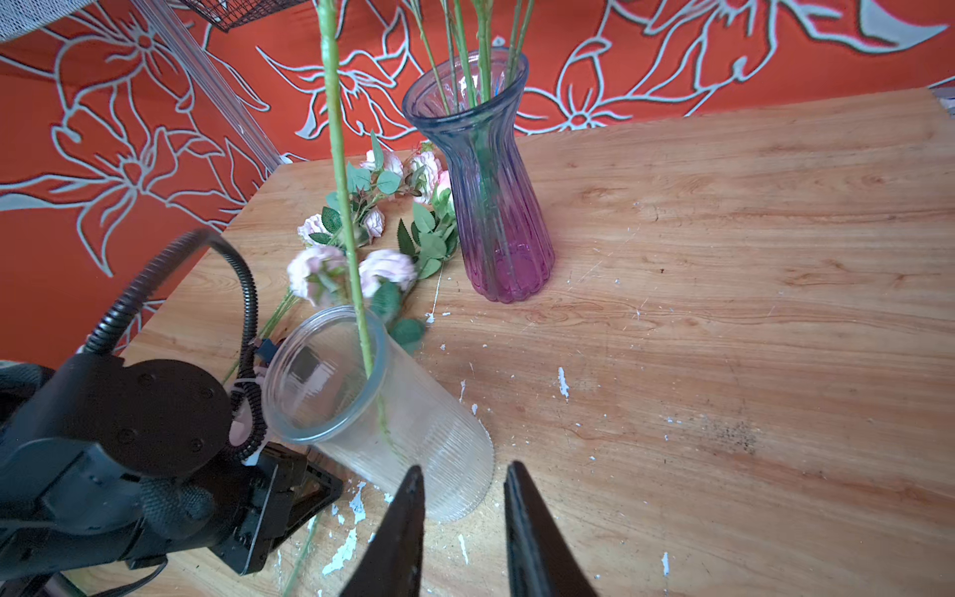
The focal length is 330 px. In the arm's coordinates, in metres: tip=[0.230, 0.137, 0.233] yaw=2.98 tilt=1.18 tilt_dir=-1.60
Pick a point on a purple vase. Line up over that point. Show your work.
Purple vase: at (496, 207)
Going straight down, the gripper lands at: (552, 543)
Offset right in the picture ≈ 0.003 m
Offset up in the picture ≈ 0.226 m
Picture right, in the arm's axes = (cos(yaw), sin(yaw)) = (cos(2.98), sin(2.98)) = (-0.987, 0.161)
Picture up, in the arm's axes = (-sin(yaw), cos(yaw)) = (-0.161, -0.987)
Move = offset right × picture right + offset up × picture up = 0.003 × (-0.987, 0.161) + 0.226 × (-0.161, -0.987) = (-0.039, -0.223) m
New position = tip + move = (0.230, 0.137) + (-0.039, -0.223) = (0.191, -0.086) m
Distance to move = √((-0.039)² + (-0.223)²) = 0.226 m
Lined up before moving (within 0.02 m)? 0.226 ≥ 0.02, so no
